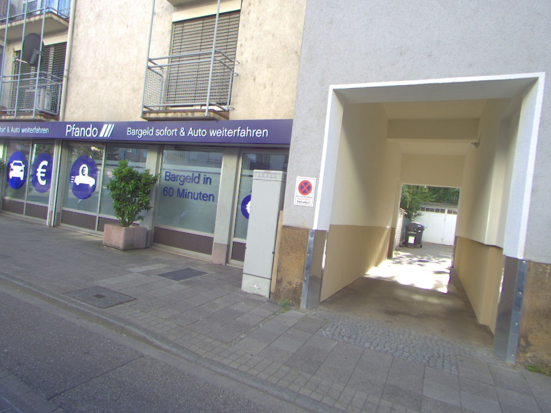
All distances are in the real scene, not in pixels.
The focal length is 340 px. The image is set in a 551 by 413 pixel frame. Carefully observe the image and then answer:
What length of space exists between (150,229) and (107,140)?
7.68 ft

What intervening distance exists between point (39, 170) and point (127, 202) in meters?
4.86

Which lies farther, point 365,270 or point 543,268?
point 365,270

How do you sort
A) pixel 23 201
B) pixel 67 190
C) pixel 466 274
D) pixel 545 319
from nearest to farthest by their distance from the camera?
1. pixel 545 319
2. pixel 466 274
3. pixel 67 190
4. pixel 23 201

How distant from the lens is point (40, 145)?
39.1ft

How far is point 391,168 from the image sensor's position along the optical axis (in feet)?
37.1

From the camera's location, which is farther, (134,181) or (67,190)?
(67,190)

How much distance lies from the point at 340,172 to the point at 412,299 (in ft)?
9.36

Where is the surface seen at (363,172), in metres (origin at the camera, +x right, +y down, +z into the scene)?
(1.85, -0.69, 7.35)

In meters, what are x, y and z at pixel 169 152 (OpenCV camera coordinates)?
(-2.66, -1.29, 8.42)

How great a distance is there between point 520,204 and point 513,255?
57cm

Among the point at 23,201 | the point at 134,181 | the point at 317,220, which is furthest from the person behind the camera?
the point at 23,201

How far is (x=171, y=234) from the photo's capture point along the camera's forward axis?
25.8ft

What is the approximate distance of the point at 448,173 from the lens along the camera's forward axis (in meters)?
13.5

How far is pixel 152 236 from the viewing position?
814 cm

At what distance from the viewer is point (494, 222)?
5.39m

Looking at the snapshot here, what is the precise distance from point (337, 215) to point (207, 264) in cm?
300

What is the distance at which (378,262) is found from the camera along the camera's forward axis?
432 inches

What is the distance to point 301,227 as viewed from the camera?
4.99 m

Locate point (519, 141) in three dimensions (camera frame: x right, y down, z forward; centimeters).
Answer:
(293, -75, 427)

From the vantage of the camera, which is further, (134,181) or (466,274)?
(466,274)

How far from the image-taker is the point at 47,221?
31.5ft

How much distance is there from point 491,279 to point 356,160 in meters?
2.92
